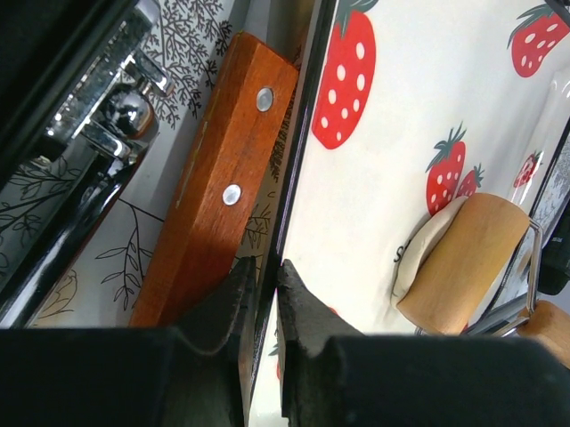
Looking through the camera, pixel (96,102) is about 6.2 centimeters away.
Of pixel (283,66) and pixel (477,175), the one with the larger depth is pixel (477,175).
Relative to the camera, pixel (188,63) sits at a depth of 10.8 centimeters.
The camera is separated from pixel (193,246) by 11.2 centimeters.
Along the camera's viewing axis, pixel (80,189) is 9.3 centimeters out.
